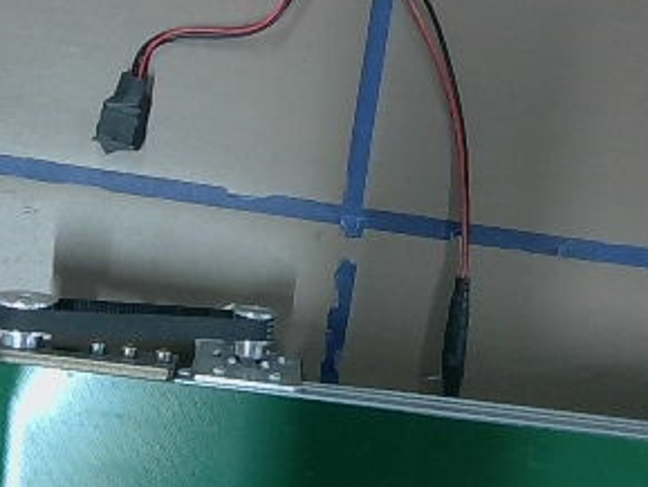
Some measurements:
Input: What's the depth of pixel (326, 149) in this frame? I need it in centimetres. Just the number.
Output: 50.7
Input: What's the depth of pixel (102, 319) in this frame? I need it in centimetres. Just the number.
Output: 44.9
Input: What's the depth of pixel (330, 362) in this frame? I need it in centimetres. Just the number.
Output: 52.1
Input: What's the depth of pixel (624, 344) in this frame? I need it in centimetres. Just the number.
Output: 52.7
Input: What's the depth of pixel (400, 142) in this frame? I need it in centimetres. Just the number.
Output: 50.8
Input: What's the depth of pixel (602, 256) in this frame? I need it in centimetres. Just the number.
Output: 52.1
